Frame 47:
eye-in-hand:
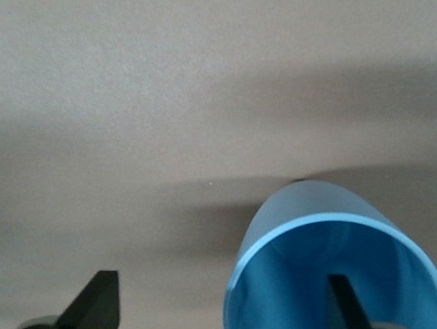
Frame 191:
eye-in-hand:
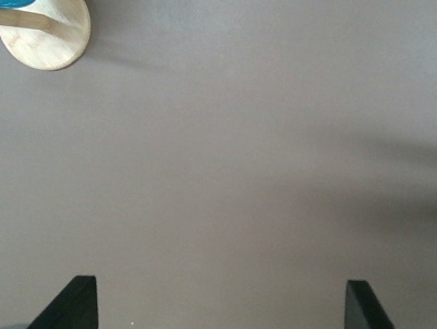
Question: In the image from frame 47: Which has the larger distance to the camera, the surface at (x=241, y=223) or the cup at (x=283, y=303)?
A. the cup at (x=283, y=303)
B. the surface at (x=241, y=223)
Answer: B

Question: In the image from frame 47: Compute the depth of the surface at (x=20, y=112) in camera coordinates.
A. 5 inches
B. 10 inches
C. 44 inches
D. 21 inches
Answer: B

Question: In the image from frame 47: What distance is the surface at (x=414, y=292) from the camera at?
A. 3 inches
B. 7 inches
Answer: B

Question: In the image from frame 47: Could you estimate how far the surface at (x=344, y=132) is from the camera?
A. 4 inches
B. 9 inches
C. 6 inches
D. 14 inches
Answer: B

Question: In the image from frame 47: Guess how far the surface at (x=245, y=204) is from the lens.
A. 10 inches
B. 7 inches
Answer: A

